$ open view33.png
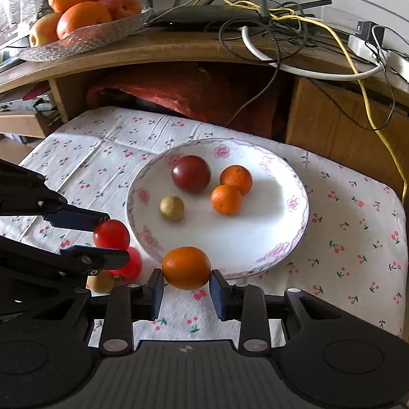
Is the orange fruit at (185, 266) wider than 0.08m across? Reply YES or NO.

NO.

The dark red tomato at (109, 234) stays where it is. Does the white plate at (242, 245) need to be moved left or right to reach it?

Left.

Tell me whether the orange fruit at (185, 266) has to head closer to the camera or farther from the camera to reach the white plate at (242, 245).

Farther.

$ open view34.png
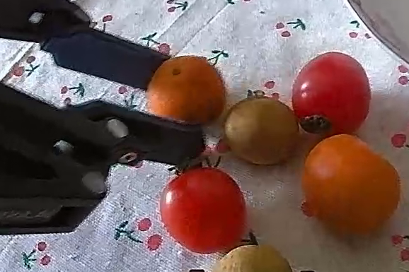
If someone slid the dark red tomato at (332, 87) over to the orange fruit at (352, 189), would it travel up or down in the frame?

Down.

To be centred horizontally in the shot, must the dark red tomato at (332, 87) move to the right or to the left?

Left.

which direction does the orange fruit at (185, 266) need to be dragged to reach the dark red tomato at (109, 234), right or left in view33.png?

Left.

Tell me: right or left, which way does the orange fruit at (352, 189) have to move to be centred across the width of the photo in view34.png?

Left.

